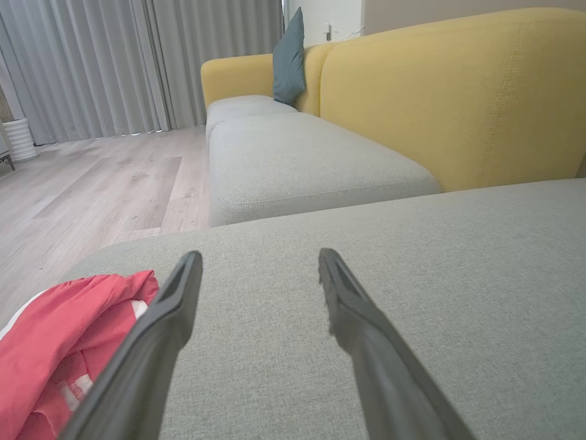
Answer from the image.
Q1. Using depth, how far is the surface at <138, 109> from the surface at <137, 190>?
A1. My estimate is 2.15 m.

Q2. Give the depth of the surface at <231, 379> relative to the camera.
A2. The depth is 0.24 m.

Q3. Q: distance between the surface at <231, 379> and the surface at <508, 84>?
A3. Looks like 0.76 m.

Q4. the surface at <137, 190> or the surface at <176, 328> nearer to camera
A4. The surface at <176, 328> is the nearer one.

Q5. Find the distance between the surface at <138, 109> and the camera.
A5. Its depth is about 3.34 m.

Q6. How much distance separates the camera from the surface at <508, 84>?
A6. I'd estimate 0.65 m.

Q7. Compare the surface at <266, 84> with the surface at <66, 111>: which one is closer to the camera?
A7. That would be the surface at <266, 84>.

